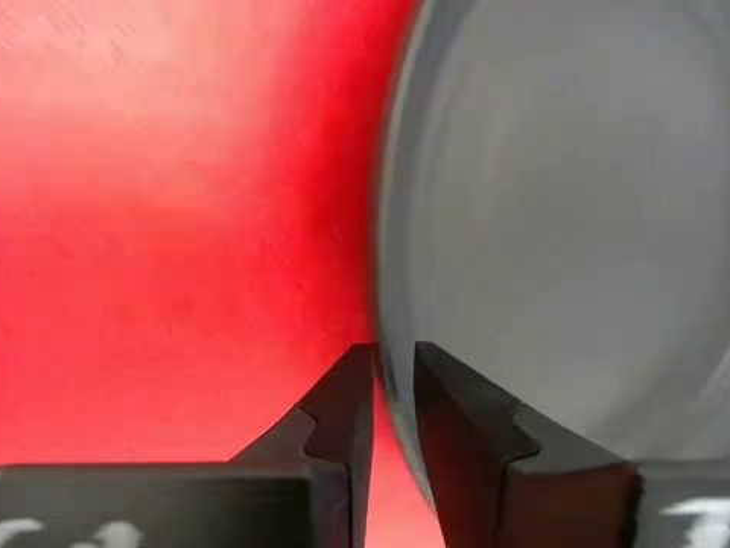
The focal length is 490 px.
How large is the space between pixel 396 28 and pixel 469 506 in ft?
0.354

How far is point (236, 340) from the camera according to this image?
0.394 ft

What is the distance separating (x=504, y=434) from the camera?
6.6cm

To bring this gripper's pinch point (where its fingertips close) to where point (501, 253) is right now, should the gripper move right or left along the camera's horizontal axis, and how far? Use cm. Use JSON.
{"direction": "right", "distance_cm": 3.2}

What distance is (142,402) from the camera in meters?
0.113

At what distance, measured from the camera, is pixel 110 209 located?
102mm

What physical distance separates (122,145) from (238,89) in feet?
0.091

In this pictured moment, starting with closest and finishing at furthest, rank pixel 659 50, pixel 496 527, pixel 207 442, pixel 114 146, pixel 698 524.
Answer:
pixel 698 524
pixel 496 527
pixel 114 146
pixel 207 442
pixel 659 50

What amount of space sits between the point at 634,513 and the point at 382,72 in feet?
0.365

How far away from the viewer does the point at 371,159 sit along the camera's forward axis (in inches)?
4.99

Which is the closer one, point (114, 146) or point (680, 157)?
point (114, 146)

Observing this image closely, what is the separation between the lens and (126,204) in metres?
0.103

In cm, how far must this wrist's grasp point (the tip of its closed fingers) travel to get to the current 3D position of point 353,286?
2.9

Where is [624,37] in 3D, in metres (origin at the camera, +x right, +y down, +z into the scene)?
(0.073, -0.067, 0.142)

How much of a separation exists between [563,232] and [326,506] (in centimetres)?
12.8

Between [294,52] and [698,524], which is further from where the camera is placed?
[294,52]

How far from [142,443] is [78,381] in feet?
0.070

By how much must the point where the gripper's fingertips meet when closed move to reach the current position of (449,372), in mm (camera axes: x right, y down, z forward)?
(9, -3, -21)

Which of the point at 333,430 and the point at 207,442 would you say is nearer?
the point at 333,430

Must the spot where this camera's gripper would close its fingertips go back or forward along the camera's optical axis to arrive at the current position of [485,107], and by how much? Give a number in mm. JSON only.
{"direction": "forward", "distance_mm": 19}

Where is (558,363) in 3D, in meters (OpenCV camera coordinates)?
(0.061, 0.028, 0.156)

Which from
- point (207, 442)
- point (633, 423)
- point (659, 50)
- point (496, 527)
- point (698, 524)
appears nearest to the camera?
point (698, 524)

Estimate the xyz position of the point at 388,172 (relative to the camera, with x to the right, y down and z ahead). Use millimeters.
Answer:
(6, -25, 121)

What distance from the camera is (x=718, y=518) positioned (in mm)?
37

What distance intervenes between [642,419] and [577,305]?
0.185 ft

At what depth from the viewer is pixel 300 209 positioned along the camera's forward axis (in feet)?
0.396

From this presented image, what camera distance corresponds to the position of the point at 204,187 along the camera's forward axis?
0.110 meters
